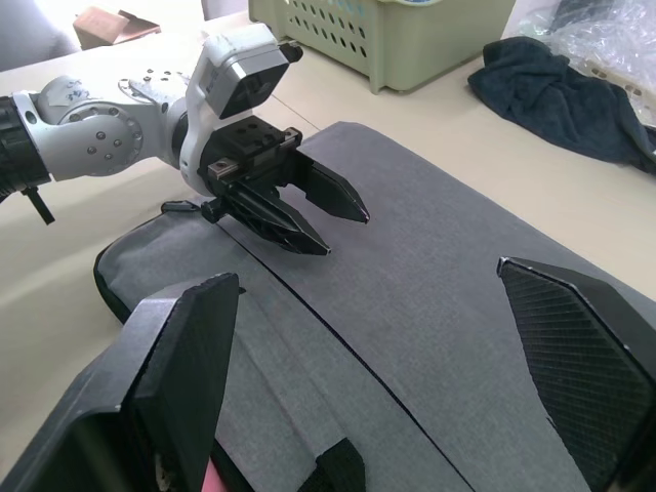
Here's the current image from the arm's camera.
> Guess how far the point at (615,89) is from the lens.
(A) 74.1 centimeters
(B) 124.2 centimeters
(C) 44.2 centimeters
C
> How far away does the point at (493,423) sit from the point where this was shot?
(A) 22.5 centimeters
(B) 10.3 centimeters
A
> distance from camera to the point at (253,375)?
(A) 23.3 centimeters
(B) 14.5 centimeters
A
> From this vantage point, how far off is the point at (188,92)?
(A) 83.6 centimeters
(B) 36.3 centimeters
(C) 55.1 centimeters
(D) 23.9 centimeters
D
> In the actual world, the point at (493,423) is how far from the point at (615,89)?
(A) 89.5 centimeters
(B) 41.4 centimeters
B
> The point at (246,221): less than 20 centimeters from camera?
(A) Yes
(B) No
B
